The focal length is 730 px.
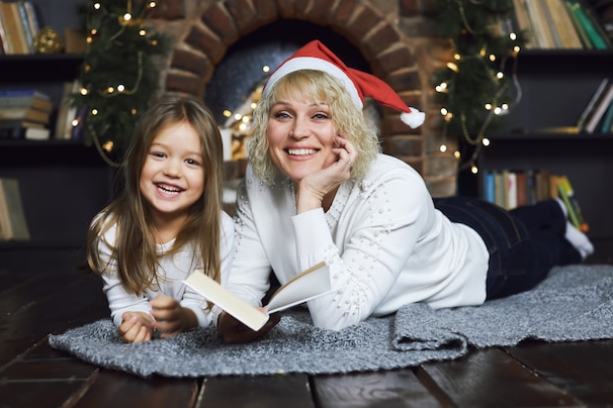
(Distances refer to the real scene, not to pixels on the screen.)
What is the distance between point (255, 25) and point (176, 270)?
1.95m

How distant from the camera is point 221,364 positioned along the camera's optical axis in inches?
49.1

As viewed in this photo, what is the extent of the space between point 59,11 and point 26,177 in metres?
0.83

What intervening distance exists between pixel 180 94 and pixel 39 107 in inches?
26.1

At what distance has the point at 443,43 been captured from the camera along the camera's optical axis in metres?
3.34

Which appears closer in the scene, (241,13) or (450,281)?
(450,281)

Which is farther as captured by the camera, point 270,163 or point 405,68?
point 405,68

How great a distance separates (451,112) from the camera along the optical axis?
321cm

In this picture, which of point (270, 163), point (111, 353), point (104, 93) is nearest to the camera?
point (111, 353)

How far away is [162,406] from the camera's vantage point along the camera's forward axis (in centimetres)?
107

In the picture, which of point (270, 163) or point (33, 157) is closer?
point (270, 163)

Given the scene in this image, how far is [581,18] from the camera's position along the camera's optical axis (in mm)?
3475

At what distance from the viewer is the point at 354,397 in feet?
3.59

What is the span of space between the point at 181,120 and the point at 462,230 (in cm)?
81

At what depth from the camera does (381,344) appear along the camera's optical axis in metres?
1.39

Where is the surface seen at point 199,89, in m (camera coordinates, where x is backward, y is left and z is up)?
(-3.33, 0.49, 0.53)

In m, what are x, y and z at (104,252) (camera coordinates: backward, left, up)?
(-1.63, 0.45, -0.11)

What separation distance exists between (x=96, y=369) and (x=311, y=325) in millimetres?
444

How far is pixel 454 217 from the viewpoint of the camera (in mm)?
2138

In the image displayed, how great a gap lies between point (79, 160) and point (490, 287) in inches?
92.8

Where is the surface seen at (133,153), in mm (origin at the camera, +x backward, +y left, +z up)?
(-1645, 393, 116)

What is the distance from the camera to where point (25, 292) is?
2442mm

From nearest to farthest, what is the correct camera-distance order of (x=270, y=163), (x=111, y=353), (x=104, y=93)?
(x=111, y=353) → (x=270, y=163) → (x=104, y=93)
